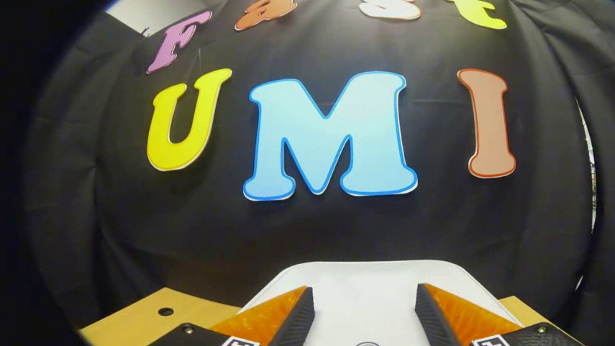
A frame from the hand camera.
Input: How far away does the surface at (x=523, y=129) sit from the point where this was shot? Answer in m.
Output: ~0.367 m
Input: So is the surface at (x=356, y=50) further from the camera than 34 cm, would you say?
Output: yes
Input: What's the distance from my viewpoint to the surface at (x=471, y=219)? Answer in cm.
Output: ~39.2 cm
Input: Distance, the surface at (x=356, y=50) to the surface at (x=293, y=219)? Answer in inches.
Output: ~18.0 in
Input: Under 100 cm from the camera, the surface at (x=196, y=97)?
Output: yes
